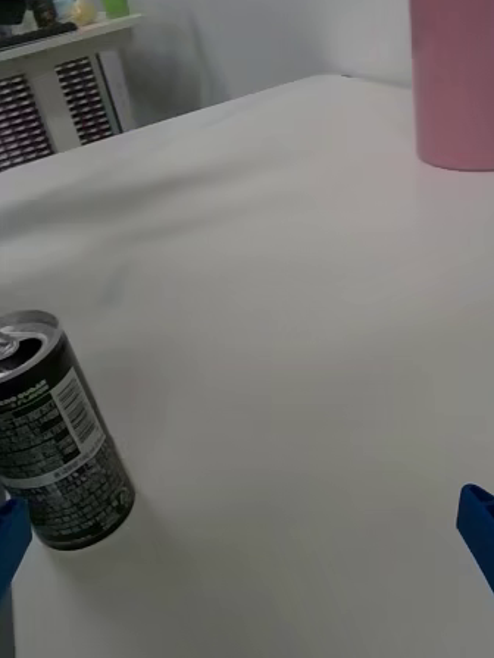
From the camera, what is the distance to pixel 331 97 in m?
0.890

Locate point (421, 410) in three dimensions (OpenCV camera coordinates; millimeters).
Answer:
(91, 43, 301)

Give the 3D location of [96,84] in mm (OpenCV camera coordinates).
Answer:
(-861, -1399, 3317)

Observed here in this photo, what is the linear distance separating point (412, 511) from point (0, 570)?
7.24 inches

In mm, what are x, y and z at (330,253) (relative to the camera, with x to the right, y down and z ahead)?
(67, -61, 468)

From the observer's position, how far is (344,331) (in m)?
0.375

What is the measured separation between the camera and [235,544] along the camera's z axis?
0.253 m

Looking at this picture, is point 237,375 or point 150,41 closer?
point 237,375

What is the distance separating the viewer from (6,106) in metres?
3.242

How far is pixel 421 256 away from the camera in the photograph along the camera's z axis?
43.5cm

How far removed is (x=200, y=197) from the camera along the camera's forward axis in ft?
2.077

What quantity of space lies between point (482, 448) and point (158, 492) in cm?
15.9

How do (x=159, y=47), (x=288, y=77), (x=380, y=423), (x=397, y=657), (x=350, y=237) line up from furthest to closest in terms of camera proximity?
(x=159, y=47) → (x=288, y=77) → (x=350, y=237) → (x=380, y=423) → (x=397, y=657)

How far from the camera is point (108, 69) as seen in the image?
315.8 centimetres

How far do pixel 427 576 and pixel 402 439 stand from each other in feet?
0.248

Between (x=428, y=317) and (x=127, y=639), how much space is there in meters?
0.253

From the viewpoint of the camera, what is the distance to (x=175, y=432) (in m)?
0.323

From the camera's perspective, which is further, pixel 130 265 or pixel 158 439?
pixel 130 265

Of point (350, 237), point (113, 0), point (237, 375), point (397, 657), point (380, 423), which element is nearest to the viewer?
point (397, 657)

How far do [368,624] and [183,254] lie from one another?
369 mm

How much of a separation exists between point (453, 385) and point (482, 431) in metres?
0.037

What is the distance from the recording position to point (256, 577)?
0.237m

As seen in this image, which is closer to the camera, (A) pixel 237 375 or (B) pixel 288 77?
(A) pixel 237 375
